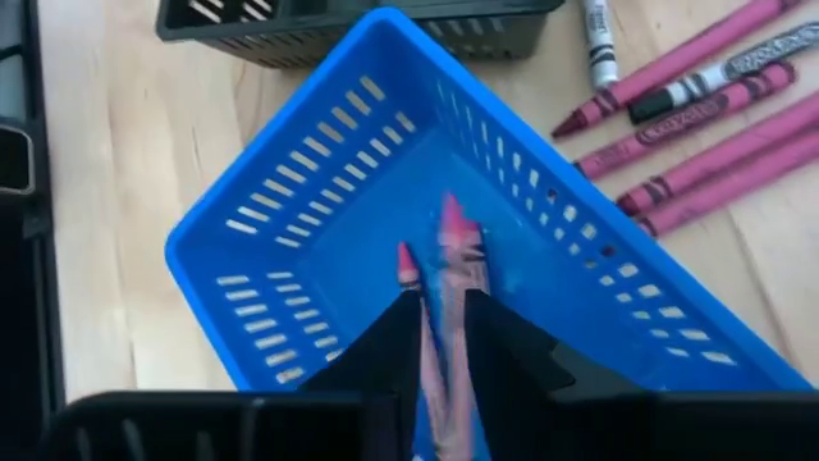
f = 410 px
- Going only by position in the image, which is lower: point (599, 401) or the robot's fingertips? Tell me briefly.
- In the image, point (599, 401) appears lower than the robot's fingertips.
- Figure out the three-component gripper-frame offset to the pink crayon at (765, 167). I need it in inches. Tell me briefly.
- 4 inches to the right, 1 inch up and 1 inch forward.
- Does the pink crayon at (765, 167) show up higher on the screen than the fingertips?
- Yes.
